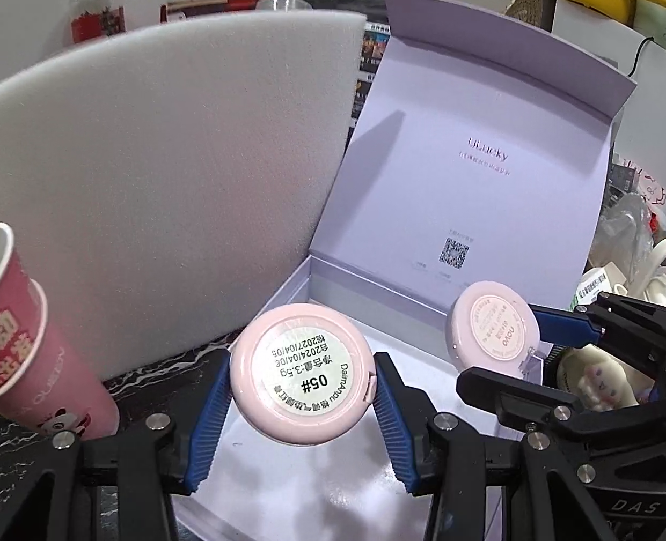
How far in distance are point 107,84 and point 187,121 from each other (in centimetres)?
5.2

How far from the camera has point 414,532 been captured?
0.581 feet

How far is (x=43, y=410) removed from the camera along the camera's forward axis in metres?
0.118

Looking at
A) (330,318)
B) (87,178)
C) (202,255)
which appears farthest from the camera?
(202,255)

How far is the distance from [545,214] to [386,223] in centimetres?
13.4

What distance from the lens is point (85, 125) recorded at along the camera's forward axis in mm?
118

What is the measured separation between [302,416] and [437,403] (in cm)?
20.0

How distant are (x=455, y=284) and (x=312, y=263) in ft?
0.396

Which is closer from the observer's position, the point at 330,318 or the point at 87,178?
the point at 330,318

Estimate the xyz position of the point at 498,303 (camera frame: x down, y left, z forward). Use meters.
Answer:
(0.016, -0.082, 0.147)

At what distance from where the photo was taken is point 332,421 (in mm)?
94

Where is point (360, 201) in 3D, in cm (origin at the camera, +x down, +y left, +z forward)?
(-5.6, -2.3, 26.5)

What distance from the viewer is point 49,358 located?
122 mm

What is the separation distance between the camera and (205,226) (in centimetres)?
20.7

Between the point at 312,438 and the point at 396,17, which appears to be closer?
the point at 312,438

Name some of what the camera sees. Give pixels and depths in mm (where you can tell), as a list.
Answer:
- box lid [476, 178]: 237 mm
- round pink compact [302, 372]: 100 mm
- cream cartoon kettle [616, 377]
- white foam board [127, 178]: 152 mm
- open lilac box [277, 296]: 249 mm

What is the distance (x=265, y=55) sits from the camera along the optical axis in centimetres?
15.5

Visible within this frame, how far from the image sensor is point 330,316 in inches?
4.41
